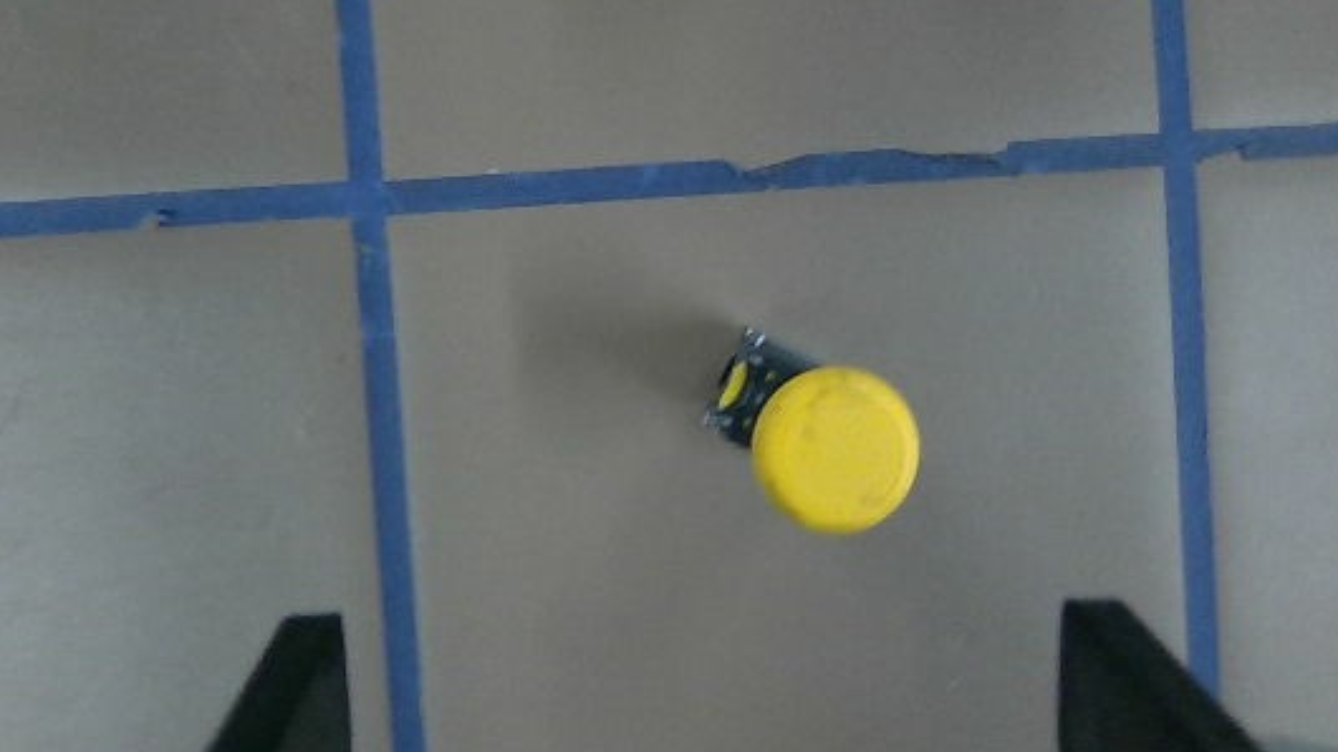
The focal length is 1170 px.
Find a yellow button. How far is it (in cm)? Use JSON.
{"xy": [836, 432], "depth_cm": 26.7}
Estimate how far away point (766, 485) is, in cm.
26.9
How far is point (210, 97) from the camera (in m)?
0.331
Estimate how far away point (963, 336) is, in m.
0.345
